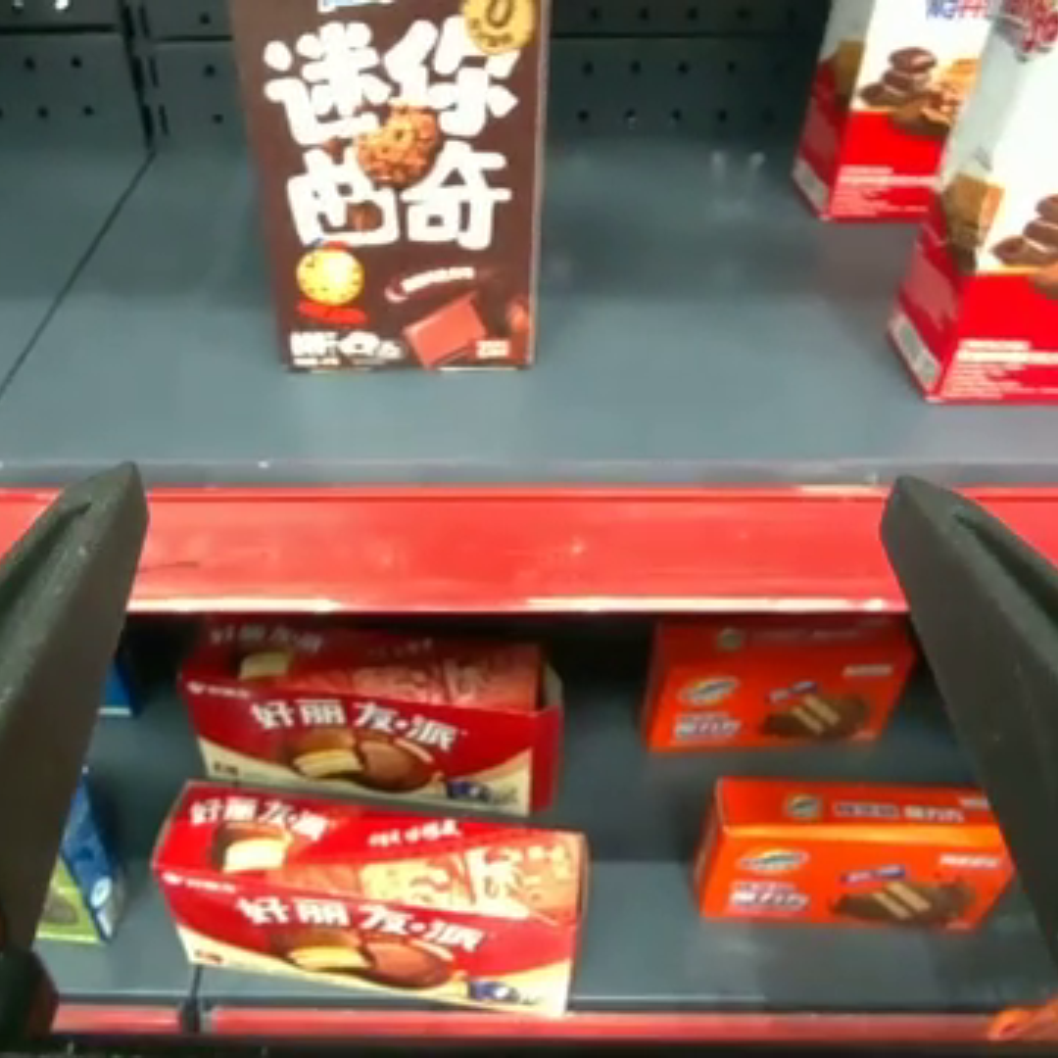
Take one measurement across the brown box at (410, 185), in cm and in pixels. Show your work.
Physical span ≈ 8.3 cm
Edge pixels: (260, 185), (539, 185)
Span in the image = 539 − 260 = 279 px
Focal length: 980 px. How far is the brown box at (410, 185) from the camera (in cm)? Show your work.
Distance from the camera = focal length × physical span ÷ span in the image = 980 × 8.3 ÷ 279 = 29.2 cm
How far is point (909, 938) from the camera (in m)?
0.58
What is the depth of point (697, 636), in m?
0.63
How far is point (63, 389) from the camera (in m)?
0.33
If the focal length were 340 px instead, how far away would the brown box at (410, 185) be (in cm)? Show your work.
Distance from the camera = focal length × physical span ÷ span in the image = 340 × 8.3 ÷ 279 = 10.1 cm
